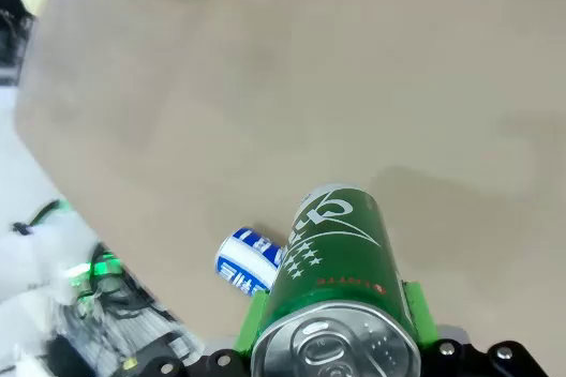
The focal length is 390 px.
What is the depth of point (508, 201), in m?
0.271
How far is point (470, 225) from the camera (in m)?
0.289
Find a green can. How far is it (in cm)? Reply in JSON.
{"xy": [336, 279], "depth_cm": 10.1}
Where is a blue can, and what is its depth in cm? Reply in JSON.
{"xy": [247, 260], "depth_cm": 32.0}
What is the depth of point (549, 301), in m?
0.261
